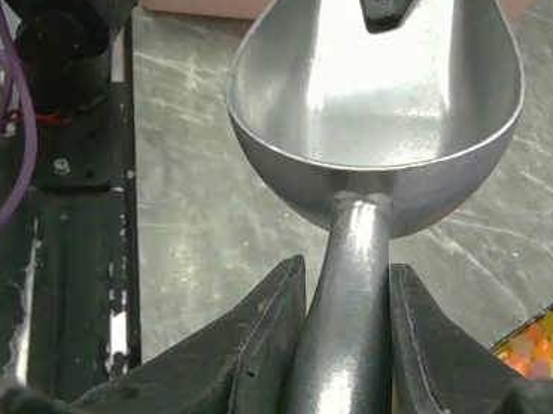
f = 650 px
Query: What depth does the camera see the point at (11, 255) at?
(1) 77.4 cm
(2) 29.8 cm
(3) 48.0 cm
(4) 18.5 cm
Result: 3
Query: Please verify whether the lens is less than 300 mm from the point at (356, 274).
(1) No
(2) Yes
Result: 2
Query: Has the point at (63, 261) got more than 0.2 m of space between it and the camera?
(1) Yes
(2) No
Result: 1
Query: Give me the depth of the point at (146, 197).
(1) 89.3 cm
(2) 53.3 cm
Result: 2
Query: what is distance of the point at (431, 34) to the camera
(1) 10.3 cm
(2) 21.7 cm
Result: 2
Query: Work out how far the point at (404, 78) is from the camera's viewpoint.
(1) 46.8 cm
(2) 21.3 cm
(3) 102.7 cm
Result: 2
